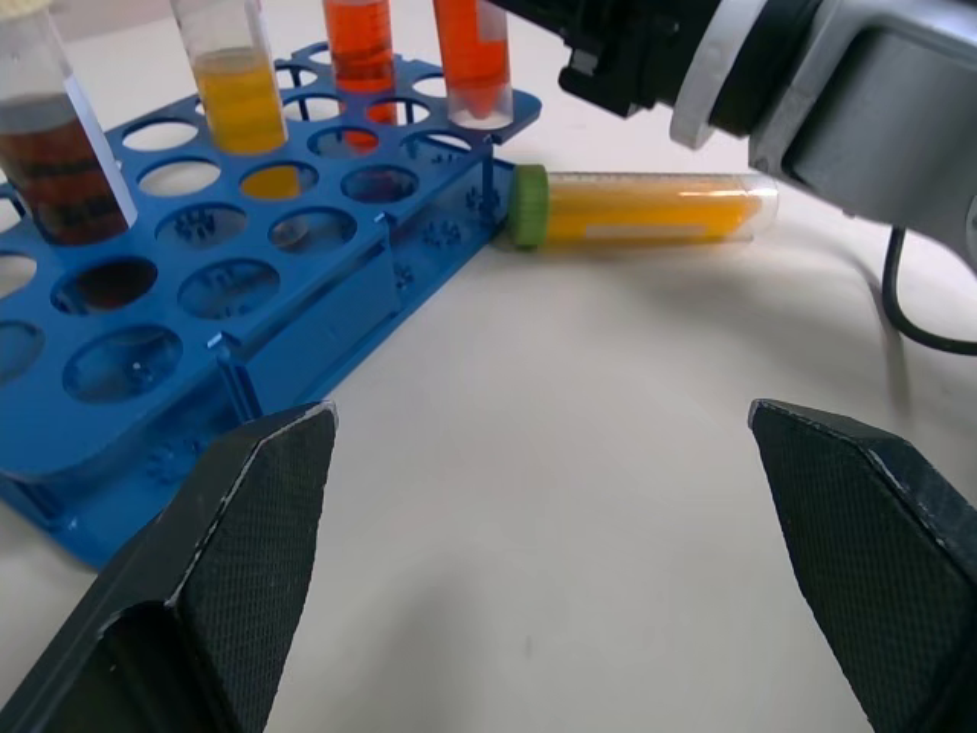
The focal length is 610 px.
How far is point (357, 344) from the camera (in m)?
0.215
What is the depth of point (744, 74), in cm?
16.7
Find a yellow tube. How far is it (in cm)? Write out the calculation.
Location: (641, 208)
Edges: (509, 207), (774, 207)
Span in pixels = 774 − 509 = 265 px
True span ≈ 11.8 cm
Depth = focal length × true span ÷ span in pixels = 610 × 11.8 ÷ 265 = 27.2 cm
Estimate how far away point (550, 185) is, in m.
0.248
